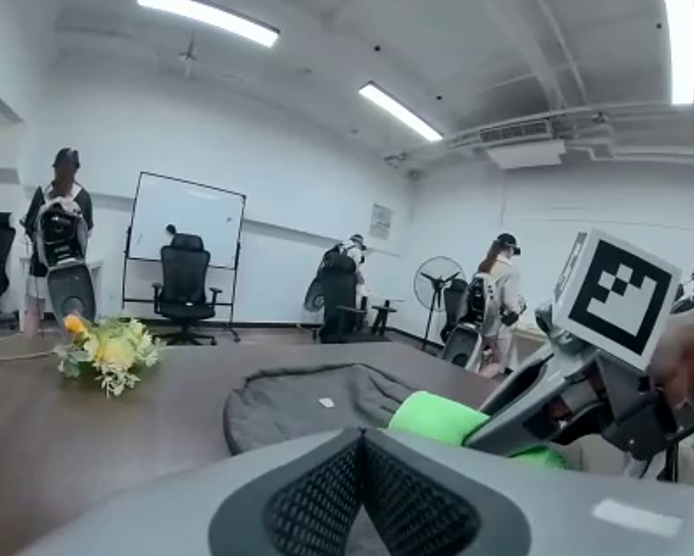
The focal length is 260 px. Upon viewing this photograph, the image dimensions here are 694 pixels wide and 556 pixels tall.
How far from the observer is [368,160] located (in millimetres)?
4161

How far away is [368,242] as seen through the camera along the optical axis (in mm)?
4323

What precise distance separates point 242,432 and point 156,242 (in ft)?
9.559

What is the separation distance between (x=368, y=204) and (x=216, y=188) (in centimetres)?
234.9

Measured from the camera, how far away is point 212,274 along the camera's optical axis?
2.950m

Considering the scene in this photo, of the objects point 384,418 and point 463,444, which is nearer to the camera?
point 463,444

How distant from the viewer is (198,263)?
2545mm

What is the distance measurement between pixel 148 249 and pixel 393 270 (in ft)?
12.166

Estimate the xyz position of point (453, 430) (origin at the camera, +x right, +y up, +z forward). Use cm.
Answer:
(8.7, -12.5, 18.7)

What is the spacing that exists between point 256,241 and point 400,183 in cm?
274.8

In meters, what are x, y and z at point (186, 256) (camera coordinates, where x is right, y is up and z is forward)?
(-1.619, 0.233, 2.464)

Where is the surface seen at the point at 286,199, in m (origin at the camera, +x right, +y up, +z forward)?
(-0.809, 1.064, 3.468)

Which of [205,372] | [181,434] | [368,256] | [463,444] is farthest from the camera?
[368,256]

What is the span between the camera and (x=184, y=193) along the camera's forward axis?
2.545m

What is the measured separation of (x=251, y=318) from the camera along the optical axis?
11.138 feet

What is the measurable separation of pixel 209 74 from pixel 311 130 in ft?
4.996

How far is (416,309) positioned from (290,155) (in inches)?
121.41

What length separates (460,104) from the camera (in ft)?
9.495

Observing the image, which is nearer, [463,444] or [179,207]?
[463,444]

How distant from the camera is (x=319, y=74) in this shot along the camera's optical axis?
2716 mm

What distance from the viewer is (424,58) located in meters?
2.330

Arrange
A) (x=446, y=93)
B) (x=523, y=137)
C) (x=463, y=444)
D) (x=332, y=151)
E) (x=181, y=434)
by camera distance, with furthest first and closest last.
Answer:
(x=332, y=151) > (x=446, y=93) > (x=523, y=137) > (x=181, y=434) > (x=463, y=444)

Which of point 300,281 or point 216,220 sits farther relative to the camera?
point 300,281
